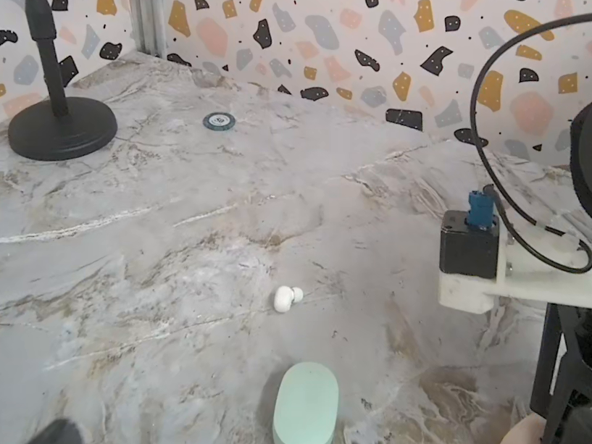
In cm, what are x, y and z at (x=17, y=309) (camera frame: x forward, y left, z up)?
(40.5, 21.9, -6.2)

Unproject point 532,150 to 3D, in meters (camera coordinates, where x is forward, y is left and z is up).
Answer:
(0.681, -0.343, 0.098)

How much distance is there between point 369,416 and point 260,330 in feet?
0.339

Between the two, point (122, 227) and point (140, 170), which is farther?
point (140, 170)

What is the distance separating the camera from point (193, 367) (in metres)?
0.377

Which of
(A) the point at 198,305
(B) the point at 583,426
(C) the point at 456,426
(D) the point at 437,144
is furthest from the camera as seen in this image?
(D) the point at 437,144

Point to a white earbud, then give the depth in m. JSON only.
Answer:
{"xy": [288, 296], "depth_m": 0.413}

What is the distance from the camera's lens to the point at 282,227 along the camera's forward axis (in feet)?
1.611

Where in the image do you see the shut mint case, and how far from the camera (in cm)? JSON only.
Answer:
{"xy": [305, 413], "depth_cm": 32.8}

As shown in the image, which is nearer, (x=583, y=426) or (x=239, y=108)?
(x=583, y=426)

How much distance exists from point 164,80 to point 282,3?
205 mm

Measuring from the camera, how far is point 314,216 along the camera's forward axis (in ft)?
1.652

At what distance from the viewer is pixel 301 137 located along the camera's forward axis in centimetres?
61.2

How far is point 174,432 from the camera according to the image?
13.44 inches

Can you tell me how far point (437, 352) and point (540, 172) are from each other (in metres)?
0.315

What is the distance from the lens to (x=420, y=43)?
0.659 m

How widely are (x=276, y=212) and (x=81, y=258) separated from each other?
0.184 m

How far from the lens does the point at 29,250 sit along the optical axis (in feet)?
1.480

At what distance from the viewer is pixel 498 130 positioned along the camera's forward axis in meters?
0.684
